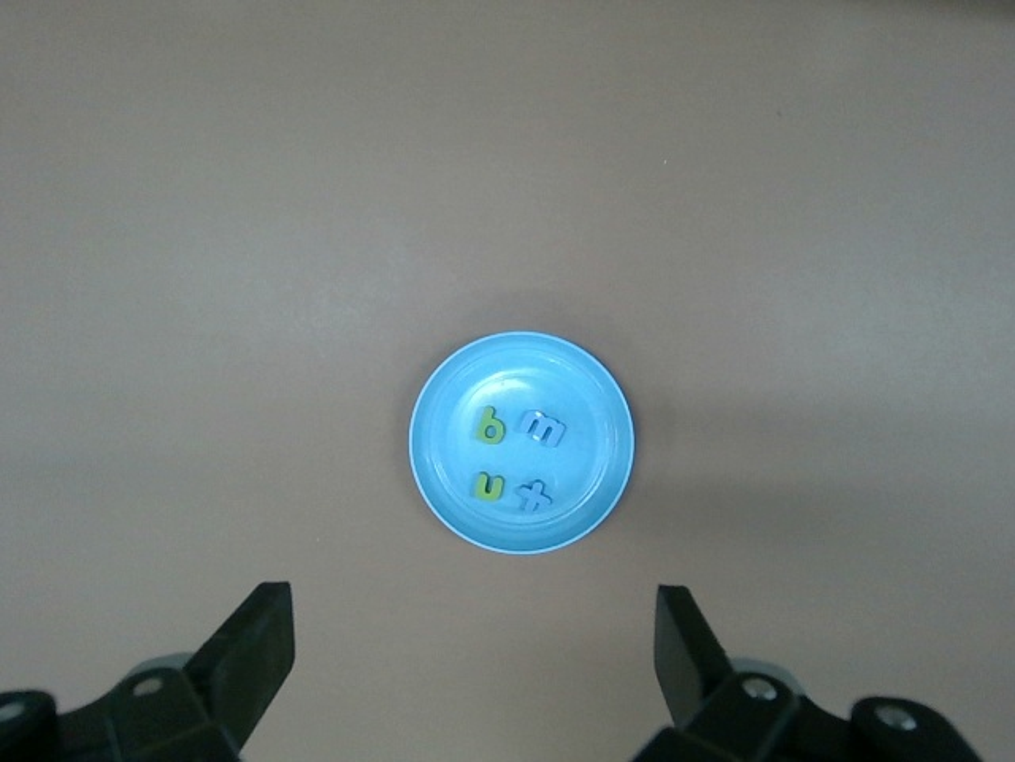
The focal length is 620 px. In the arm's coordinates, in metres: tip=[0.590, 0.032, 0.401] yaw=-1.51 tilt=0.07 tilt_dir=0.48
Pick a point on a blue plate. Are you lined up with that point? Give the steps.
Blue plate: at (519, 429)
Going straight down, the gripper lands at: (515, 444)
Offset right in the image ~ 0.004 m
Offset up in the image ~ 0.015 m
Image right, in the arm's axes = (cos(yaw), sin(yaw)) = (cos(-1.51), sin(-1.51)) = (0.061, -0.998)
Image up, in the arm's axes = (-sin(yaw), cos(yaw)) = (0.998, 0.061)
Move = offset right * image right + offset up * image up = 0.004 * (0.061, -0.998) + 0.015 * (0.998, 0.061) = (0.015, -0.003) m
Target = tip + move = (0.590, 0.032) + (0.015, -0.003) = (0.605, 0.029) m
Length of the move = sqrt(0.015**2 + (-0.003)**2) = 0.015 m
Lined up (within 0.02 m)? 0.015 < 0.02, so yes
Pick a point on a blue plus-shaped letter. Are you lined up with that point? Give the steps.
Blue plus-shaped letter: at (536, 499)
Going straight down, the gripper lands at: (515, 444)
Offset right in the image ~ 0.019 m
Offset up in the image ~ -0.050 m
Image right, in the arm's axes = (cos(yaw), sin(yaw)) = (cos(-1.51), sin(-1.51)) = (0.061, -0.998)
Image up, in the arm's axes = (-sin(yaw), cos(yaw)) = (0.998, 0.061)
Move = offset right * image right + offset up * image up = 0.019 * (0.061, -0.998) + (-0.050) * (0.998, 0.061) = (-0.049, -0.022) m
Target = tip + move = (0.590, 0.032) + (-0.049, -0.022) = (0.541, 0.010) m
Length of the move = sqrt((-0.049)**2 + (-0.022)**2) = 0.054 m
Lined up (within 0.02 m)? 0.054 >= 0.02, so no
